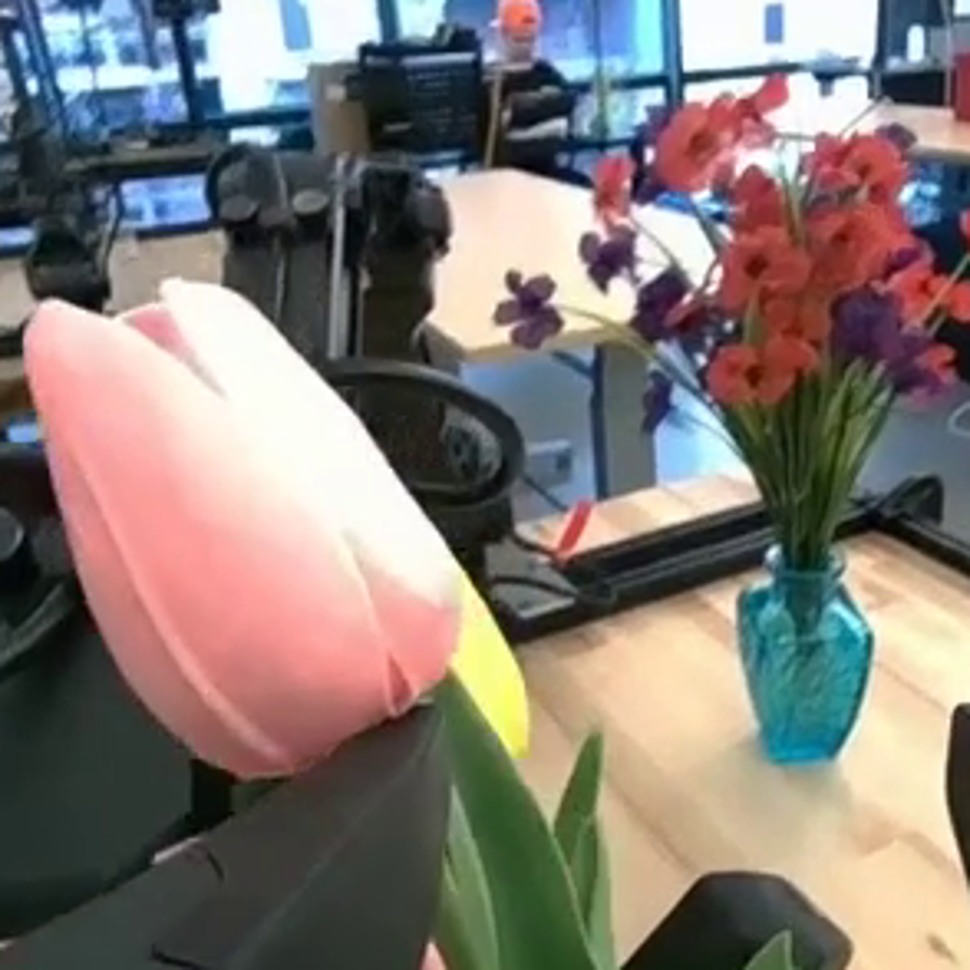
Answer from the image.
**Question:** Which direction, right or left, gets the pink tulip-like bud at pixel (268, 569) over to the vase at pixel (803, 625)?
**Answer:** right

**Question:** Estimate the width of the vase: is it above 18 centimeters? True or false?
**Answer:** false

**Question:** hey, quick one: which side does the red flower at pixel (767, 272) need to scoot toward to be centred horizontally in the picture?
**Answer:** left

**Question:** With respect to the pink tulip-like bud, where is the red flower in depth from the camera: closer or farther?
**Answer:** farther

